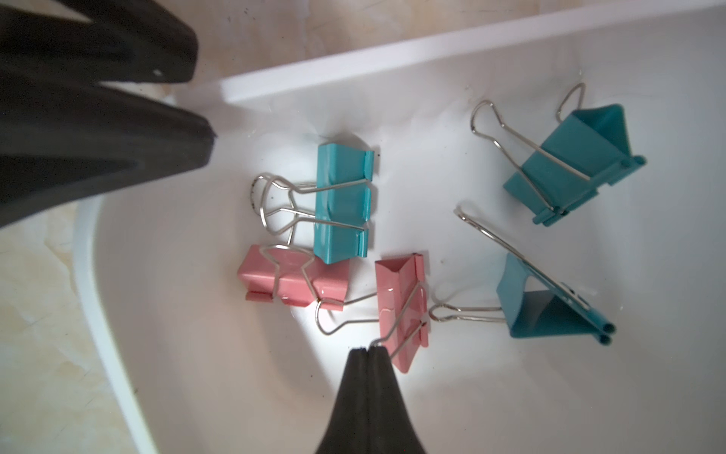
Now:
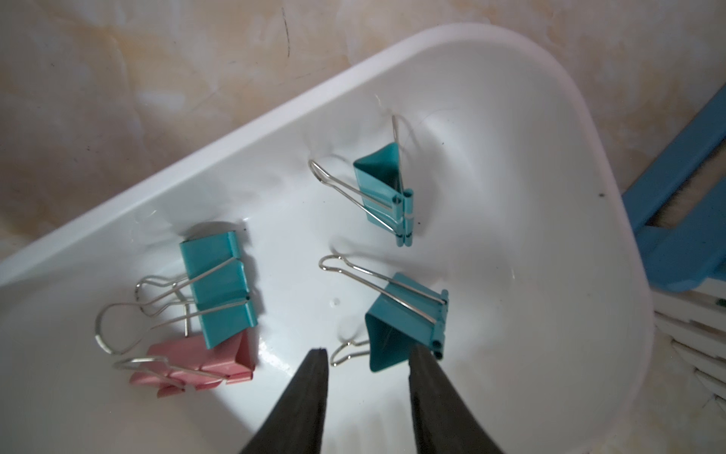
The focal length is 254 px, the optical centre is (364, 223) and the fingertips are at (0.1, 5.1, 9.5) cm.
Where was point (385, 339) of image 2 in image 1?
[540, 311]
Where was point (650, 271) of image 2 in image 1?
out of view
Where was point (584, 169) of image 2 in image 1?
out of view
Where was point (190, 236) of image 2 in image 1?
[332, 141]
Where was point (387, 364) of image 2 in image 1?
[531, 334]
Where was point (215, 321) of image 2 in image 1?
[337, 238]
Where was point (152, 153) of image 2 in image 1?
[309, 40]
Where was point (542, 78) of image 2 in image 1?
out of view
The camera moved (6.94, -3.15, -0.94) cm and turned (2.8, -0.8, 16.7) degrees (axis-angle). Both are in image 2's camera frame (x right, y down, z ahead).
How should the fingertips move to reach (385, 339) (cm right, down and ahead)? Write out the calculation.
In image 1: (540, 311)
Lens distortion: small
Without the rotation = (540, 311) rotated by (-2.8, 0.8, -16.7) degrees = (568, 269)
Shift in x = 568 − 385 = 183 px
Pixels from centre = 568 − 364 = 204 px
Depth = (focal length × move right − pixels from centre × move ahead) / shift = (254 × 6.94 − 204 × (-0.94)) / 183 = (1762.76 − (-191.76)) / 183 = 1954.52 / 183 = 10.7 cm
Right of the camera ≈ 0.9 cm
Down from the camera ≈ 4.6 cm
From the fingertips = (right, down, depth) − fingertips = (0.9, 4.6, 10.7) − (0.1, 5.1, 9.5) = (0.8, -0.5, 1.2) cm
Is that point where the fingertips would close? maybe
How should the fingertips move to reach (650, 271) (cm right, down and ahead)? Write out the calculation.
In image 1: out of view, so can't triangulate
Depth by eye ≈ 12.4 cm
Right of the camera = (x − centre x) × depth / focal length = (650 − 364) × 12.4 / 254 = 14.0 cm
Down from the camera = (y − centre y) × depth / focal length = (271 − 223) × 12.4 / 254 = 2.3 cm
From the fingertips = (right, down, depth) − fingertips = (14.0, 2.3, 12.4) − (0.1, 5.1, 9.5) = (13.9, -2.8, 2.9) cm
Is that point where the fingertips would close? no
